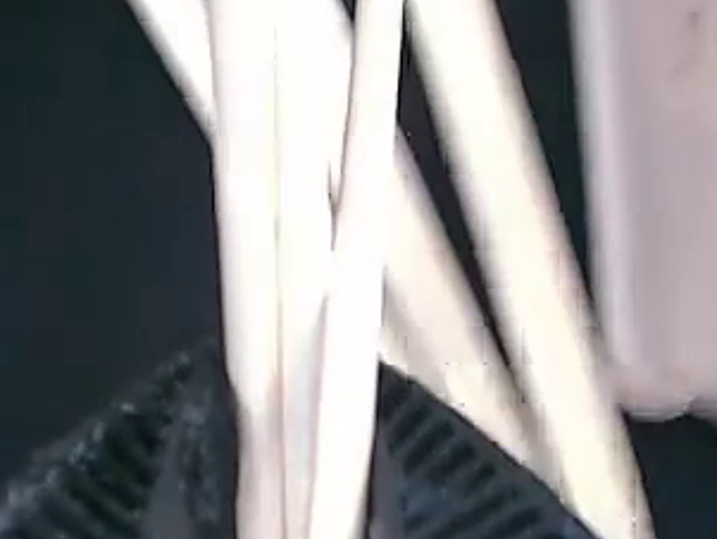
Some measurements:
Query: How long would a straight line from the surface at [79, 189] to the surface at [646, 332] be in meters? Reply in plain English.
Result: 0.133m
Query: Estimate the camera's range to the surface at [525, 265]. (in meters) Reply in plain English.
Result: That's 0.258m.
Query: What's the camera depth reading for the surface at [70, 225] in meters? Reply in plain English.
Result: Its depth is about 0.225m.
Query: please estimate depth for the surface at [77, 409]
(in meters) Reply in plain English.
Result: 0.228m, roughly.
